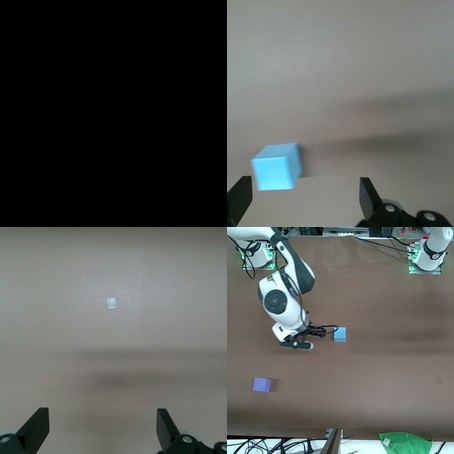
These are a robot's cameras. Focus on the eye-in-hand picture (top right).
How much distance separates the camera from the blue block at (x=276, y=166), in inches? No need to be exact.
Looks like 11 in.

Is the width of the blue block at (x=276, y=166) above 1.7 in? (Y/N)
Y.

